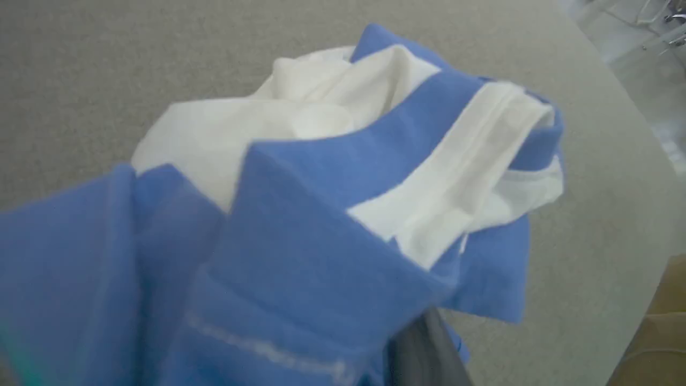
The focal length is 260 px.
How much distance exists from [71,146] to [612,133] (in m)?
0.406

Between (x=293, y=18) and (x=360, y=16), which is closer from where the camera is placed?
(x=293, y=18)

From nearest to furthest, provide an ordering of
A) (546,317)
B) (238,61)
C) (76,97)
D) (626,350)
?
(76,97) → (238,61) → (546,317) → (626,350)

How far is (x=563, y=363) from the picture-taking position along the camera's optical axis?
151mm

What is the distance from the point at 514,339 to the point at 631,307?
0.141 meters

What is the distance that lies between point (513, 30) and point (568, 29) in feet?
0.416

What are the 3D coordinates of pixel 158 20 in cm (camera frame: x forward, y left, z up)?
(12.7, 9.1, 8.1)

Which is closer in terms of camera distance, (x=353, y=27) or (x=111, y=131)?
(x=111, y=131)

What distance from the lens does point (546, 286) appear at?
6.26 inches

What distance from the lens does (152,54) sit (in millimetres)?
120

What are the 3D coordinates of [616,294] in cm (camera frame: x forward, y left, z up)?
(18.6, -20.8, -8.5)

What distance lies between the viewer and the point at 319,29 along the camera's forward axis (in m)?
0.159

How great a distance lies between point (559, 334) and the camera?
0.506 ft

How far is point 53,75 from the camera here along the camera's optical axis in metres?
0.103

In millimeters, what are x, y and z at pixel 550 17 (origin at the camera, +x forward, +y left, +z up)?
(292, -242, 191)

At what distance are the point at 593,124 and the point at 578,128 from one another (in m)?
0.032

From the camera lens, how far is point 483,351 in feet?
0.433

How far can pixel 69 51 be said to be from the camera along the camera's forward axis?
108 millimetres

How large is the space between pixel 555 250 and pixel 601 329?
0.226 ft

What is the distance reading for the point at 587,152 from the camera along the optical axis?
217mm

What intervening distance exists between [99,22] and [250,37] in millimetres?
68

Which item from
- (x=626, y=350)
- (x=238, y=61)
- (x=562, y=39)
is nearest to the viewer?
(x=238, y=61)
